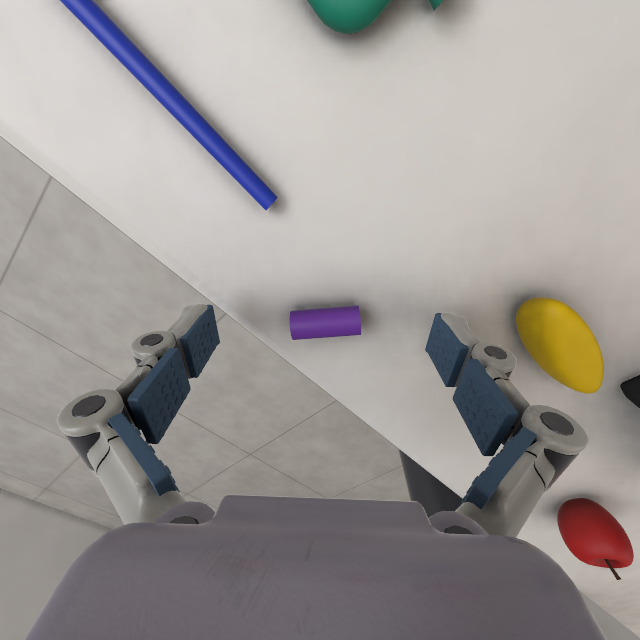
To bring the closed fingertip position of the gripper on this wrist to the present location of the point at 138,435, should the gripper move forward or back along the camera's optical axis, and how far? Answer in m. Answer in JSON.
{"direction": "back", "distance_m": 0.067}

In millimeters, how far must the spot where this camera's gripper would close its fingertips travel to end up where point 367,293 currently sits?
31

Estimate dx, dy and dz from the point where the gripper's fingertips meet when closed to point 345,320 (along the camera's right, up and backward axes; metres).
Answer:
(0.011, 0.003, 0.000)

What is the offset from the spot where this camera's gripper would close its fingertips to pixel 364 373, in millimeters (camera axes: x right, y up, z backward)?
(27, -31, -38)

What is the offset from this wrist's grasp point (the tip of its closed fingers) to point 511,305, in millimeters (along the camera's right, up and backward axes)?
(102, 11, -10)

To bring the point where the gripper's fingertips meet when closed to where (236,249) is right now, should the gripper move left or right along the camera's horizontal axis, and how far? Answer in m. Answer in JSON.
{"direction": "left", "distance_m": 0.043}

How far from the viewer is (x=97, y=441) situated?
76 mm

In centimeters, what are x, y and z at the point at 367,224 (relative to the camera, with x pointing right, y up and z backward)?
(2.2, 4.4, -13.0)

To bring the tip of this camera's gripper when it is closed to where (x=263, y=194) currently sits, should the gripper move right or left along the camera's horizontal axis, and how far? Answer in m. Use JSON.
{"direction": "left", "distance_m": 0.025}

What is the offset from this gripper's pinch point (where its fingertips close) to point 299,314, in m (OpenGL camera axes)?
(-0.012, 0.006, -0.004)

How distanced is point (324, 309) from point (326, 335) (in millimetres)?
14

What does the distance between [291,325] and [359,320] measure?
35 mm

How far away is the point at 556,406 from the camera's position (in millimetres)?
190

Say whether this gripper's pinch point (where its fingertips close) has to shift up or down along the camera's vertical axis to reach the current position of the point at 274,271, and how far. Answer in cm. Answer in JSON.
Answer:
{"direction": "up", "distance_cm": 2.8}

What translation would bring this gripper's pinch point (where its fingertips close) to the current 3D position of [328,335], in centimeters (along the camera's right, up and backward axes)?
(0.3, -0.5, -0.5)

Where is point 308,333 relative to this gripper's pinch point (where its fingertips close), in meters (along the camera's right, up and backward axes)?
(-0.008, -0.004, -0.003)

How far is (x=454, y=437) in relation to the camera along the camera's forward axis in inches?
8.26

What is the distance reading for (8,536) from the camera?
159.1 centimetres

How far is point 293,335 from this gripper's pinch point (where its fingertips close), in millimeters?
17

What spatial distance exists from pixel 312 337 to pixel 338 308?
0.020 metres
